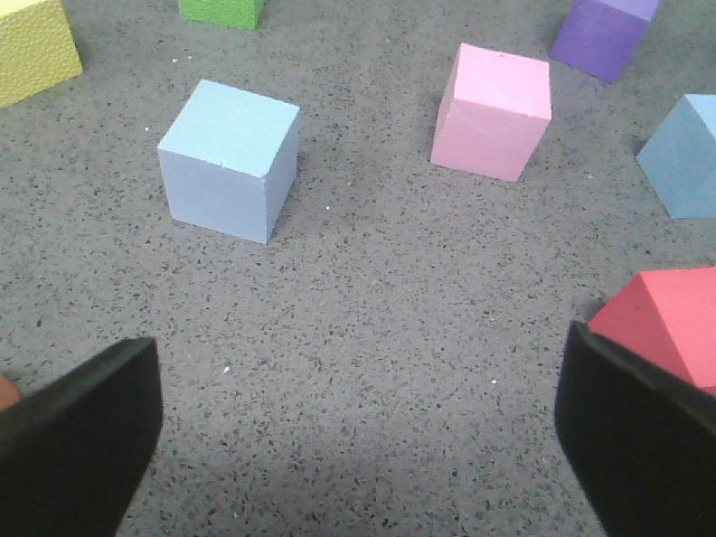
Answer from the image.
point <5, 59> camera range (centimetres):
34.6
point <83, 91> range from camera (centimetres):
38.4
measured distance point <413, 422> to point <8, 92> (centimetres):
32.8
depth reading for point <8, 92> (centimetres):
36.0
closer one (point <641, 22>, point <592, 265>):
point <592, 265>
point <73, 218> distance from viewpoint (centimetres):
32.3
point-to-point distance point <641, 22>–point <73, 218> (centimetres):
42.8
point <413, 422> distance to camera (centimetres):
27.9
